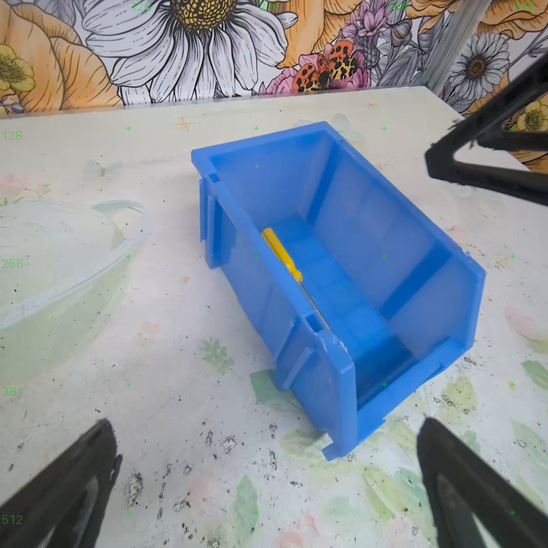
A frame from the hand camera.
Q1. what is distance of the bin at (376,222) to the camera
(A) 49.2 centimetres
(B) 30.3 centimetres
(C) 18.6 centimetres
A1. (B) 30.3 centimetres

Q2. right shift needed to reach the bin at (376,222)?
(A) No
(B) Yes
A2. (B) Yes

